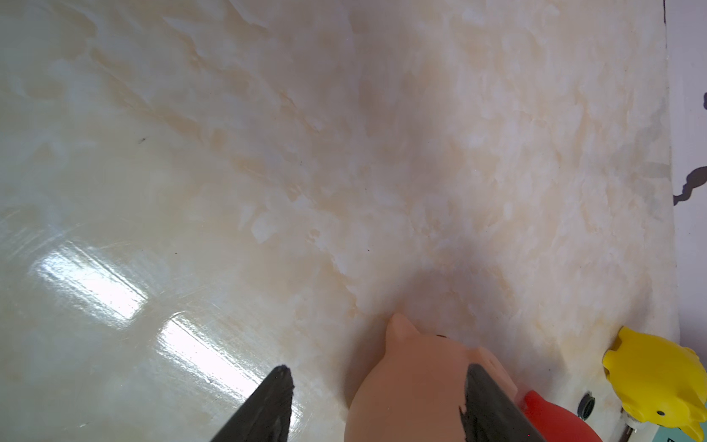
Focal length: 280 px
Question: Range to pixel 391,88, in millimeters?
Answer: 187

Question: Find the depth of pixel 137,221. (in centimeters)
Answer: 14.6

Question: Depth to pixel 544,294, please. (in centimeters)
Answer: 31.0

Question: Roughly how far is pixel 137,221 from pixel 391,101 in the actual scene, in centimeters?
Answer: 15.6

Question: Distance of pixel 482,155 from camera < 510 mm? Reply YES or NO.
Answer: YES

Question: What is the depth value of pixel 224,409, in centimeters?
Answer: 18.2

